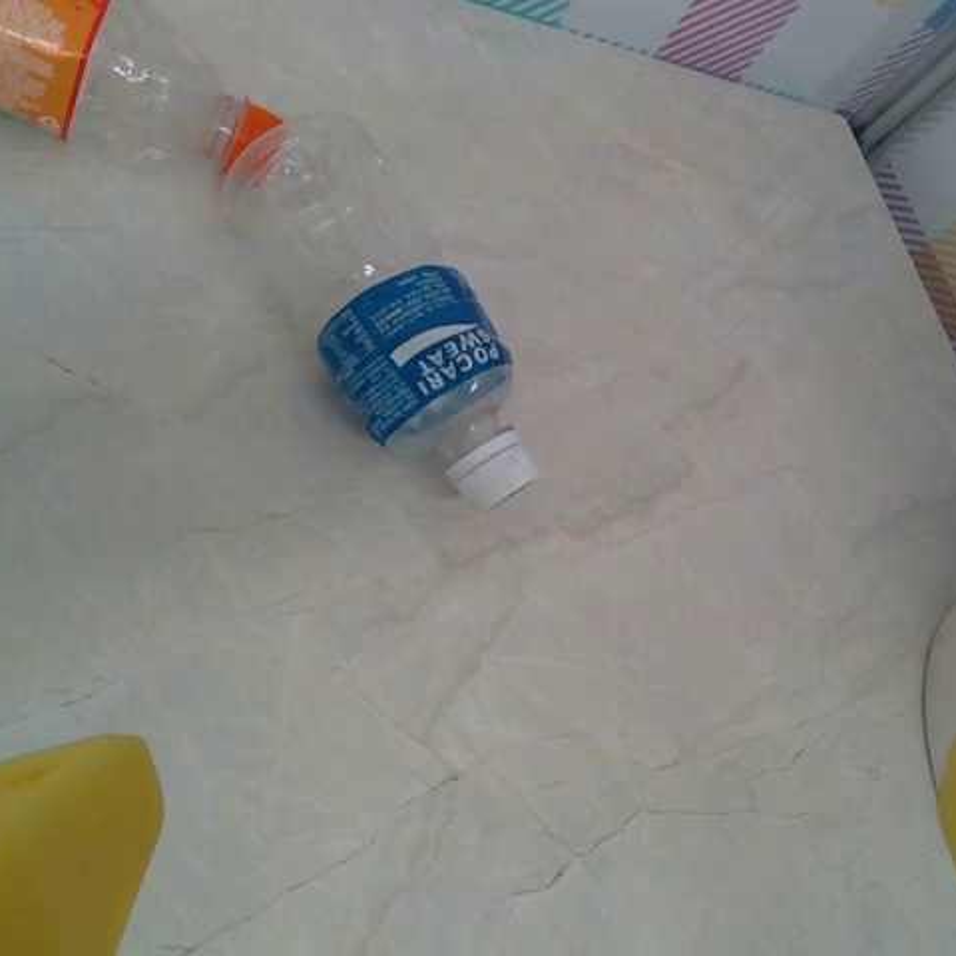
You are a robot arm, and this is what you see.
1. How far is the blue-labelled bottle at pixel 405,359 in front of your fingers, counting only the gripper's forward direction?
approx. 20.3 cm
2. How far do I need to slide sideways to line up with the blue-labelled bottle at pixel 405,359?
left by 4.9 cm
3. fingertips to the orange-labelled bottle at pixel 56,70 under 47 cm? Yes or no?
yes
